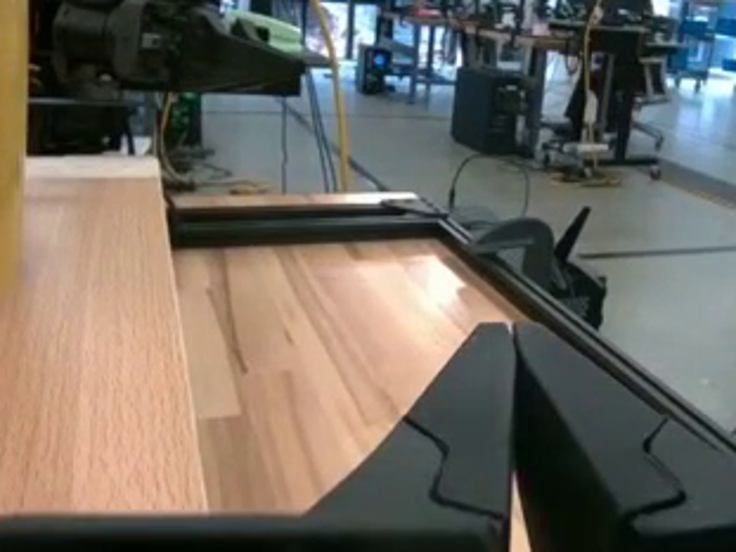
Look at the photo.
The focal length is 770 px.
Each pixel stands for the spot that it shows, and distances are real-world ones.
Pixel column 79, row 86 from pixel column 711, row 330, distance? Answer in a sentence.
distance from pixel column 79, row 86 to pixel column 711, row 330 is roughly 2624 millimetres
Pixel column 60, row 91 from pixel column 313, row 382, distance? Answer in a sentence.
distance from pixel column 60, row 91 to pixel column 313, row 382 is roughly 356 millimetres
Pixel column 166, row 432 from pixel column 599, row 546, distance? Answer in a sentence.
distance from pixel column 166, row 432 to pixel column 599, row 546 is roughly 152 millimetres
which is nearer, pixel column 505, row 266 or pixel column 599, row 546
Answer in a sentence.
Between pixel column 505, row 266 and pixel column 599, row 546, the lens is nearest to pixel column 599, row 546.
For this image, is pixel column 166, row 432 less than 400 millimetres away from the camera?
yes
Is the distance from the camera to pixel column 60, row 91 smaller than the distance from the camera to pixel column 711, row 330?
yes
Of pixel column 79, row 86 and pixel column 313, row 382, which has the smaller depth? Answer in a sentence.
Of pixel column 79, row 86 and pixel column 313, row 382, the one in front from the camera's view is pixel column 313, row 382.
